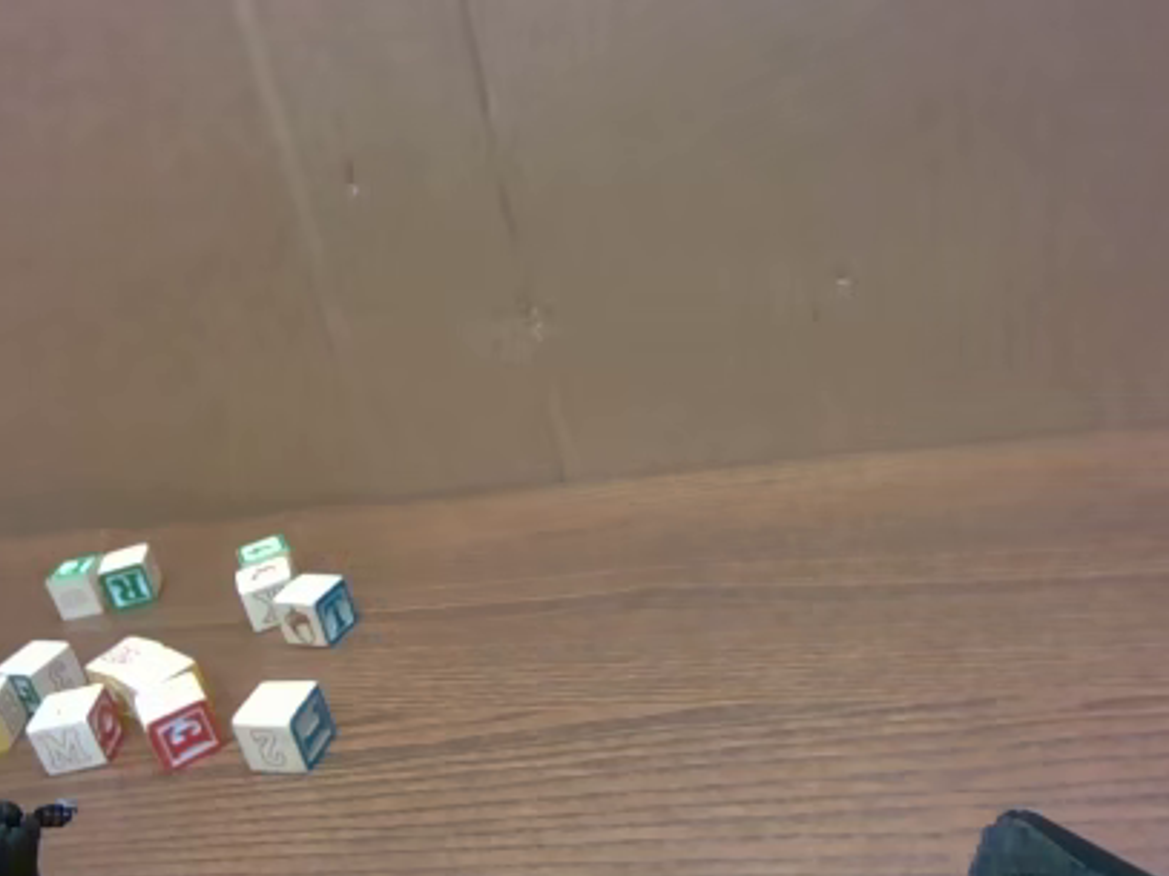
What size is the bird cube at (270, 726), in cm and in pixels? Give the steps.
Actual size ≈ 4.5 cm
Edges: (234, 726), (334, 726)
Size in pixels = 334 - 234 = 100 px
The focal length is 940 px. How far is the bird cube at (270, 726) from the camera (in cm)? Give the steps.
Depth = focal length · actual size / size in pixels = 940 · 4.5 / 100 = 42.3 cm
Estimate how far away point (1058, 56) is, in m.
0.484
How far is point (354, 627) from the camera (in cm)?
53.5
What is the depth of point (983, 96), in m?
0.500
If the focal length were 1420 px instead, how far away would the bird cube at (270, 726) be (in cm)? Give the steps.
Depth = focal length · actual size / size in pixels = 1420 · 4.5 / 100 = 63.9 cm
